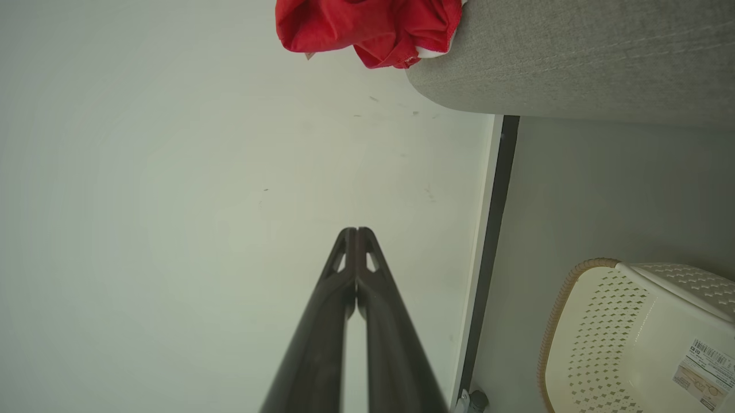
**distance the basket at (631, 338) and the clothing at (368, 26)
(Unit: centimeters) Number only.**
59.2

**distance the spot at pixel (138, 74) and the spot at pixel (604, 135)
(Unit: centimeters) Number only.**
83.1

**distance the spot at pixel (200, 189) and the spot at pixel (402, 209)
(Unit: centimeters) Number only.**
46.3

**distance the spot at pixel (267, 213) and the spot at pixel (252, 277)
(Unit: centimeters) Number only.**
18.7

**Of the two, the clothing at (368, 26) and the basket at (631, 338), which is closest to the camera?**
clothing

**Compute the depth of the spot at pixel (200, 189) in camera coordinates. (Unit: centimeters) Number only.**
59.8

